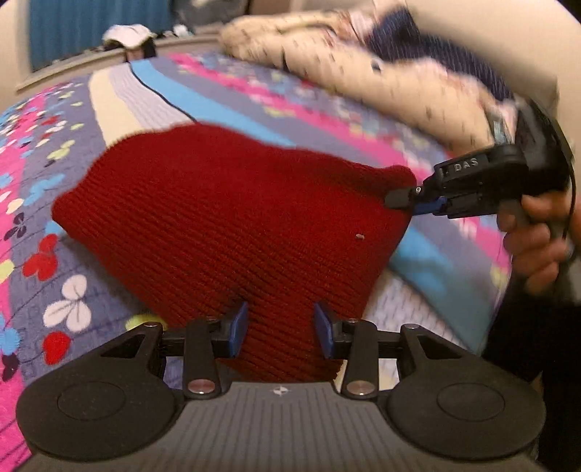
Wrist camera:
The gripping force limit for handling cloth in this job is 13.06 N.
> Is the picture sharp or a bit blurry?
A bit blurry
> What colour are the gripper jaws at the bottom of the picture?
The gripper jaws are black with dark blue tips.
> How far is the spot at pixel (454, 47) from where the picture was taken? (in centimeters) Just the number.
83.8
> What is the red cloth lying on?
A flower-patterned bed cover
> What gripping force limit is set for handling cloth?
13.06 N
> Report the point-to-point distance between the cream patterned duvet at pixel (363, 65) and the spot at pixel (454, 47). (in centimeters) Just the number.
65.7
